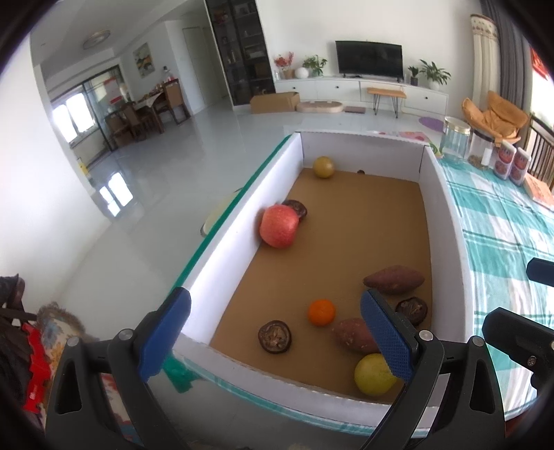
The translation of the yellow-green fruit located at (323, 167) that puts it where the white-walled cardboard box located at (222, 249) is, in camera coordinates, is 170 mm to the left, 158 mm down and 183 mm back.
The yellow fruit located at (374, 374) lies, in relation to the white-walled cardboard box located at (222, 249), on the right side of it in the image.
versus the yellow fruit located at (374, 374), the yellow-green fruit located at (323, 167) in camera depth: farther
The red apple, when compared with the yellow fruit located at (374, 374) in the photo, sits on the left.
